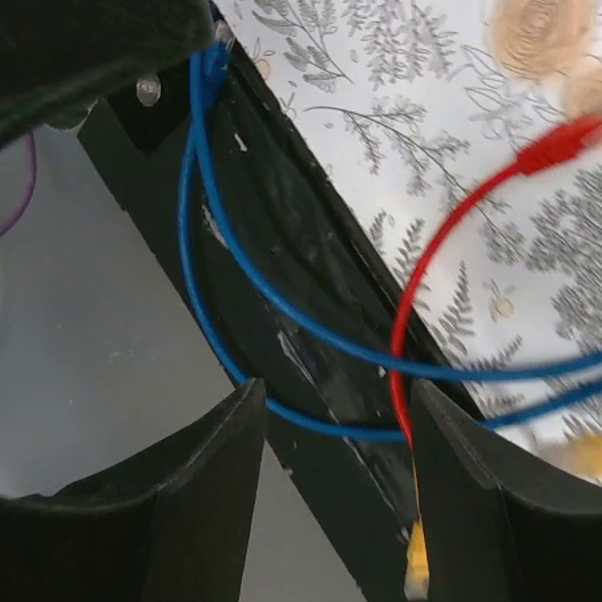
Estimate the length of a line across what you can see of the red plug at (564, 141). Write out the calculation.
Physical span ≈ 1.5 cm
Edge pixels: (555, 127), (574, 157)
Span in pixels = sqrt((574 - 555)^2 + (157 - 127)^2) = 36 px
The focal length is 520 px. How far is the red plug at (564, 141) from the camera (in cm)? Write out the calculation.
Depth = focal length * physical span / span in pixels = 520 * 1.5 / 36 = 21.7 cm
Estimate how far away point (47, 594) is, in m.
0.047
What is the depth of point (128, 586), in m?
0.059
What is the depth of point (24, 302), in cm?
42.5
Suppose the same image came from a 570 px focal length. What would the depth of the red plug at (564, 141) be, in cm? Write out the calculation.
Depth = focal length * physical span / span in pixels = 570 * 1.5 / 36 = 23.8 cm
